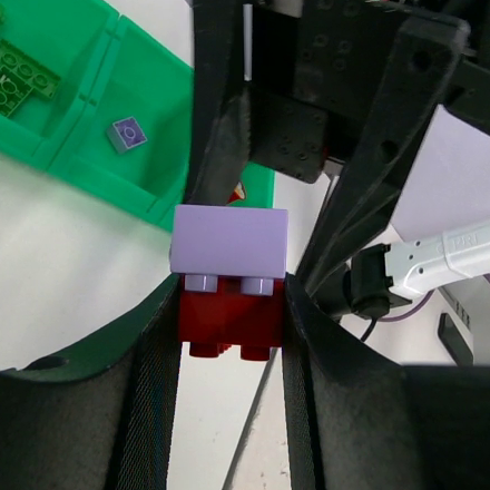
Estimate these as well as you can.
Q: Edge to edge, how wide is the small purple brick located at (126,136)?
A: Around 3.6 cm
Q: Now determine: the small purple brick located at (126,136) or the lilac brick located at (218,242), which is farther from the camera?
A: The small purple brick
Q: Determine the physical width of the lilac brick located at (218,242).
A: Around 1.8 cm
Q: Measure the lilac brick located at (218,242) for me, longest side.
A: Around 3.1 cm
